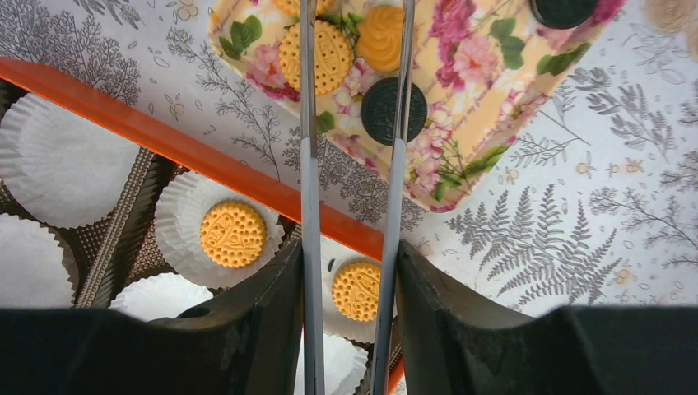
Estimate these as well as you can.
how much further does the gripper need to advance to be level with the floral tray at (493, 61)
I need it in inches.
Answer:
That'd be 6.1 in.
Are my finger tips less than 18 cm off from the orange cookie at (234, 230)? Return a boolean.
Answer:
True
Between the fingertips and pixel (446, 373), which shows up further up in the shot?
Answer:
In the shot, the fingertips appear further up.
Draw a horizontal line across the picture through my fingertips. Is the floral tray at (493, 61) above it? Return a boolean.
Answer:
True.
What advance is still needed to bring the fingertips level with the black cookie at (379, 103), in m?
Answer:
Roughly 0.123 m.
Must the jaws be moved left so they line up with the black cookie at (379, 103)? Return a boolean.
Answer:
False
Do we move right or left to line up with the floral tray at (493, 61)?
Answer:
The floral tray at (493, 61)? right.
